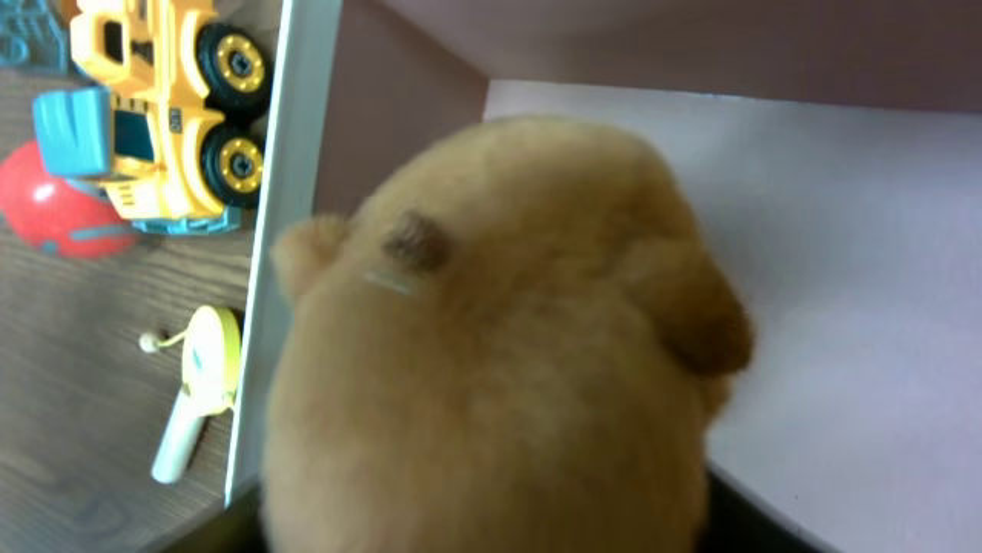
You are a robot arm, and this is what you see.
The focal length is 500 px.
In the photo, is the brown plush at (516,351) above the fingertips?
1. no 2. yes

2

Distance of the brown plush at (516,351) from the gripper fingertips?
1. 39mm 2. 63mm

1

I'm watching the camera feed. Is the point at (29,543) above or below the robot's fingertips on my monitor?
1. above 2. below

2

